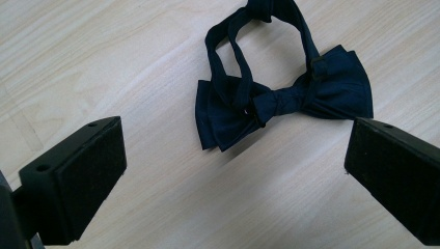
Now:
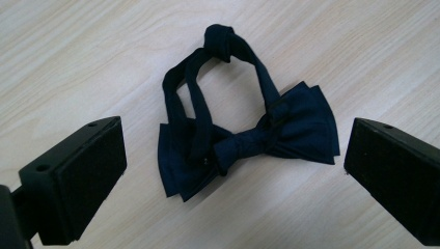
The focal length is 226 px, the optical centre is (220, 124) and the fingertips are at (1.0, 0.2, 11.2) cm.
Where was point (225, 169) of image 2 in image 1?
[264, 122]
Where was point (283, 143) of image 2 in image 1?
[320, 101]
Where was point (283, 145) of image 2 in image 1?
[320, 102]
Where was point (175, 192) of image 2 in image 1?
[212, 144]
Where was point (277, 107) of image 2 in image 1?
[318, 63]
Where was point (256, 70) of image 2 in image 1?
[299, 29]
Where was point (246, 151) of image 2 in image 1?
[284, 106]
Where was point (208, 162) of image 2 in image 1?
[248, 113]
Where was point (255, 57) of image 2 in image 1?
[300, 15]
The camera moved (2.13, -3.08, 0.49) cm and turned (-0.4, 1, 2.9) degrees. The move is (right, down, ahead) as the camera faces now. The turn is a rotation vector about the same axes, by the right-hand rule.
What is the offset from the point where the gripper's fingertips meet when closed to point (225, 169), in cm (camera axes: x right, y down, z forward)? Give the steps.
In image 1: (264, 122)
Lens distortion: small
Corrected for the turn = (264, 122) rotated by (0.4, -1, -2.9) degrees = (260, 118)
Shift in y = 118 - 169 = -51 px
Pixels from centre = 118 - 124 = -6 px
Depth = (focal length * move down - pixels from centre * move ahead) / shift = (226 * (-3.08) - (-6) * 0.49) / (-51) = (-696.08 - (-2.94)) / (-51) = -693.14 / (-51) = 13.6 cm
Right of the camera = (x - centre x) * depth / focal length = (225 - 220) * 13.6 / 226 = 0.3 cm
Down from the camera = (y - centre y) * depth / focal length = (169 - 124) * 13.6 / 226 = 2.7 cm
From the fingertips = (right, down, depth) - fingertips = (0.3, 2.7, 13.6) - (1.0, 0.2, 11.2) = (-0.7, 2.5, 2.4) cm
Between the fingers? no
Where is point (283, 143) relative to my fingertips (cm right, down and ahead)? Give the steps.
In image 1: (320, 101)
Lens distortion: small
Corrected for the turn = (320, 101) rotated by (0.4, -1, -2.9) degrees = (314, 95)
Shift in y = 95 - 143 = -48 px
Pixels from centre = 95 - 124 = -29 px
Depth = (focal length * move down - pixels from centre * move ahead) / shift = (226 * (-3.08) - (-29) * 0.49) / (-48) = (-696.08 - (-14.21)) / (-48) = -681.87 / (-48) = 14.2 cm
Right of the camera = (x - centre x) * depth / focal length = (283 - 220) * 14.2 / 226 = 4.0 cm
Down from the camera = (y - centre y) * depth / focal length = (143 - 124) * 14.2 / 226 = 1.2 cm
From the fingertips = (right, down, depth) - fingertips = (4.0, 1.2, 14.2) - (1.0, 0.2, 11.2) = (3.0, 1.0, 3.0) cm
Between the fingers? no
